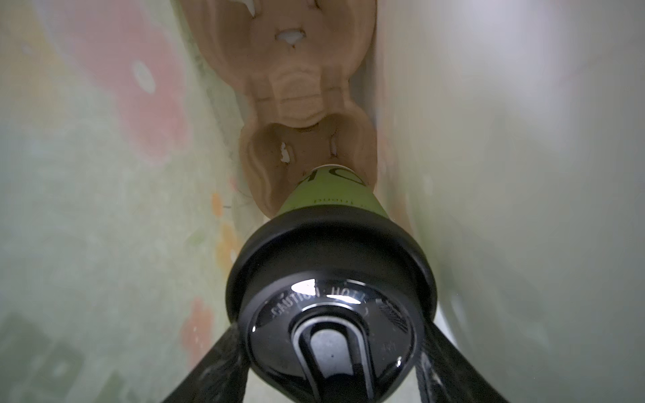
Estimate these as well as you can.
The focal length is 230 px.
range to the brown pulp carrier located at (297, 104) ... 114 mm.
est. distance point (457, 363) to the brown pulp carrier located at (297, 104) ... 117 mm.
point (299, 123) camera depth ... 117 mm.
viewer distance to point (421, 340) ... 77 mm.
